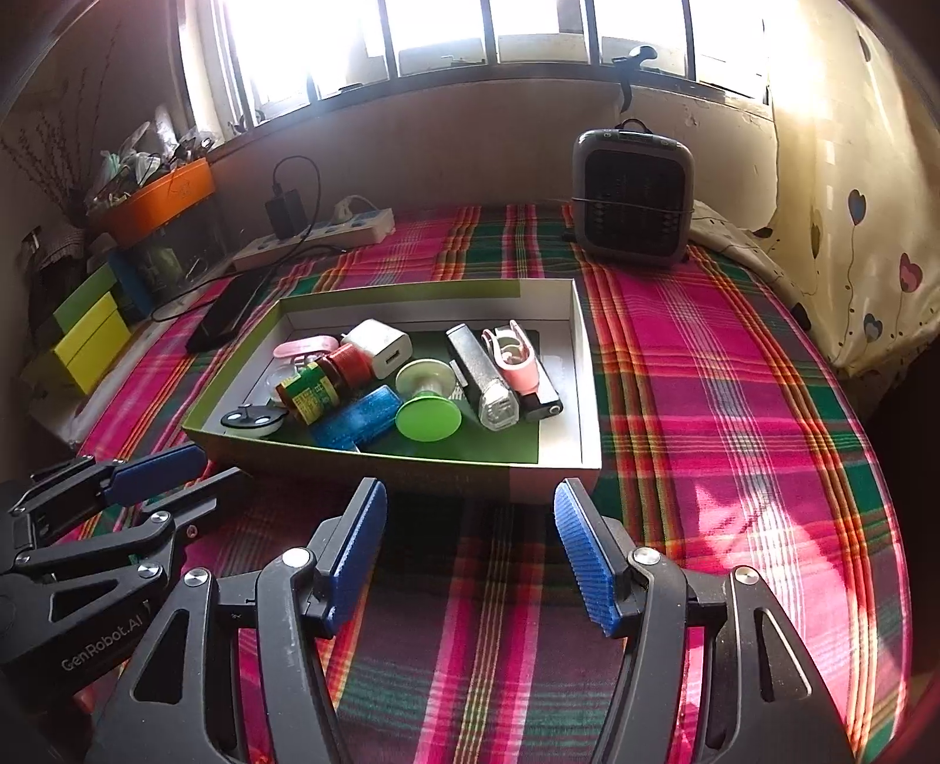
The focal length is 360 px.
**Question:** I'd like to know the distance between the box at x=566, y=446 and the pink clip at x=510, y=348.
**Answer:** 0.064 meters.

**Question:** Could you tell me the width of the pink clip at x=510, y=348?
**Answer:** 0.022 meters.

